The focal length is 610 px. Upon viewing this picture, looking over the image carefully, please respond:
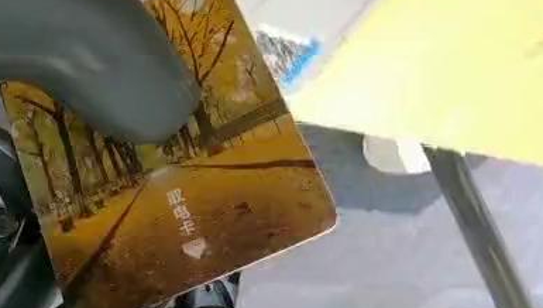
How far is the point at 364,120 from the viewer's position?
0.29m

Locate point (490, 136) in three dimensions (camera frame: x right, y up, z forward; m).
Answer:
(0.107, 0.008, 0.324)

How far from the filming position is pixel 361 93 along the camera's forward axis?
0.890 ft

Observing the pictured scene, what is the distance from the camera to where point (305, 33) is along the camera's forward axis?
0.20m

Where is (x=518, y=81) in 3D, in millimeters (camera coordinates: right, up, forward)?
(108, 32, 293)

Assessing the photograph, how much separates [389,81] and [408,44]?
0.02 metres

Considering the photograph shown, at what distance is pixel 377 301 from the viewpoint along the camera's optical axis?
2.62 metres

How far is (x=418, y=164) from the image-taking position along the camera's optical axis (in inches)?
67.97

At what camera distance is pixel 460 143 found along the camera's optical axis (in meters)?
0.32

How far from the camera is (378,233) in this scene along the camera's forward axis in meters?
2.10

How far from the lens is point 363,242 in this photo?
6.980 feet

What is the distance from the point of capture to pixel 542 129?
0.33m

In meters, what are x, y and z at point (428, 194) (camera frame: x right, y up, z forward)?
(0.468, -0.126, 1.950)
